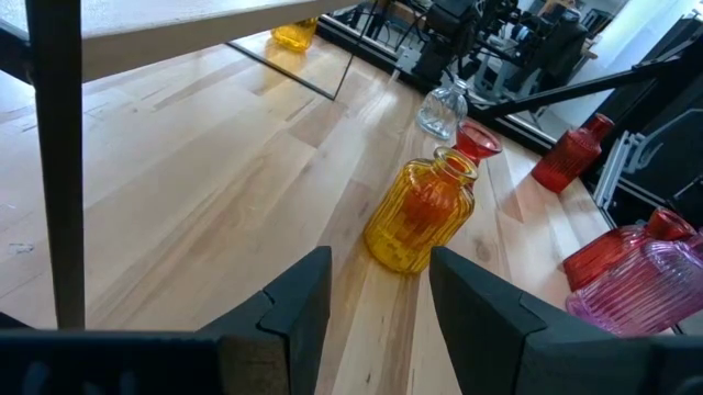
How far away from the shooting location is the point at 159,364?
35 millimetres

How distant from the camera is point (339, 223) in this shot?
299 mm

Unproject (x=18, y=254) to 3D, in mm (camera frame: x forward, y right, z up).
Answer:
(179, -171, -27)

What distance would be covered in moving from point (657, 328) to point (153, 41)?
0.396 m

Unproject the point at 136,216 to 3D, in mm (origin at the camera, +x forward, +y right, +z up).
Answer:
(223, -137, -10)

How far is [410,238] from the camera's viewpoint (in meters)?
0.261

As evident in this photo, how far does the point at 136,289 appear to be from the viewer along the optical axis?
0.190 meters

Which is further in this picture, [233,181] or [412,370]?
[233,181]

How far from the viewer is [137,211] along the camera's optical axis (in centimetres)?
22.7

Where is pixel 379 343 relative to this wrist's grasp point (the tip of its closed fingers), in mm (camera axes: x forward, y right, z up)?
(118, 6, -73)

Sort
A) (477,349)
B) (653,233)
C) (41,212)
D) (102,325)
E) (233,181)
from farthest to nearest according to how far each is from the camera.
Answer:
(653,233) > (233,181) > (41,212) > (102,325) > (477,349)

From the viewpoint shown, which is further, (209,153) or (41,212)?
(209,153)

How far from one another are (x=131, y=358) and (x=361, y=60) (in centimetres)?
70.2

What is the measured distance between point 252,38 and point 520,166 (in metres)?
0.476

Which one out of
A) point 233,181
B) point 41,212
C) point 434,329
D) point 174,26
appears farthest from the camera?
point 233,181

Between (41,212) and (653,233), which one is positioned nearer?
(41,212)

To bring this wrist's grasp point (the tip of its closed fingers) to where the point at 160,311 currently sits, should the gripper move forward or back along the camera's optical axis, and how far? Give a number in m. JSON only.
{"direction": "forward", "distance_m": 0.078}

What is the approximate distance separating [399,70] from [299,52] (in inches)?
8.21

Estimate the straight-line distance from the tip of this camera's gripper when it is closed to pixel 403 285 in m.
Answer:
0.175

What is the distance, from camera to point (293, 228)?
27.3cm

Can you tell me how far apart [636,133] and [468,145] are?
0.549 metres

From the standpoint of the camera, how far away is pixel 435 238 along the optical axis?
26.0 centimetres

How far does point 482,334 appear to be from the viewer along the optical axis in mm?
73

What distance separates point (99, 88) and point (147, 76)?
0.172 ft

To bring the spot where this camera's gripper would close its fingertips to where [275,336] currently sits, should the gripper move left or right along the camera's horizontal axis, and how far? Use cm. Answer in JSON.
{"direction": "left", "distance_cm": 2.3}

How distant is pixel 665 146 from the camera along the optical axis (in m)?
3.139

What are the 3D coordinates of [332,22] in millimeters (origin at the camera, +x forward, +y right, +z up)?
(721, -45, 362)
